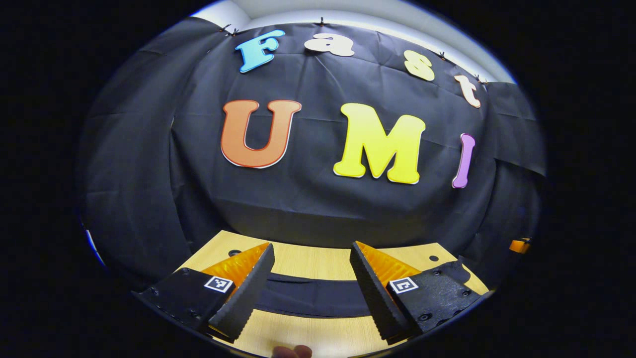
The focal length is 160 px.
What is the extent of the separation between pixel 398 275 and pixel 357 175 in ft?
1.57

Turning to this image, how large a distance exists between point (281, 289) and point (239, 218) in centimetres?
36.6

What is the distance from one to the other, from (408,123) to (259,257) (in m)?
0.63

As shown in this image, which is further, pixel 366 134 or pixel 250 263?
pixel 366 134

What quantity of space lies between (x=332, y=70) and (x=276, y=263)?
848 mm

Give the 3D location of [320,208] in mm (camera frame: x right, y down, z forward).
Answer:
(11, 104, 565)

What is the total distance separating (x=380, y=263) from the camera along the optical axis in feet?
0.32

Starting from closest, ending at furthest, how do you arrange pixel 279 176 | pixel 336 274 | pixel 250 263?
pixel 250 263 < pixel 336 274 < pixel 279 176

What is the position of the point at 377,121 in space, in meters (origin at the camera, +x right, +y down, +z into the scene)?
(0.217, -0.247, 0.500)

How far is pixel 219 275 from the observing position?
0.242 ft

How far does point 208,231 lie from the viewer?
1.999 feet

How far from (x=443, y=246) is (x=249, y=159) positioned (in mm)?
1077

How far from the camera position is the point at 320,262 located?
514 mm

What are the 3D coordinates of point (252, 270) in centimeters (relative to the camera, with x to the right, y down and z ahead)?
(-4.5, 7.0, 8.8)

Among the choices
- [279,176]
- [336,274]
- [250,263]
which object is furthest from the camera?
[279,176]

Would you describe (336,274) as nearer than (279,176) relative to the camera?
Yes

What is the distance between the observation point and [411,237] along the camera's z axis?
0.59 meters

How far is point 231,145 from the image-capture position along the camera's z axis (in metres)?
0.53

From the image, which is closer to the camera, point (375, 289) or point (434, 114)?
point (375, 289)

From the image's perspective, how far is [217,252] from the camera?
0.44 m

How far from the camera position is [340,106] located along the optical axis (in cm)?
50.8

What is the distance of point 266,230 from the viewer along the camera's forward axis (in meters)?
0.60

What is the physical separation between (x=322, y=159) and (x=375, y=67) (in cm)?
51.9
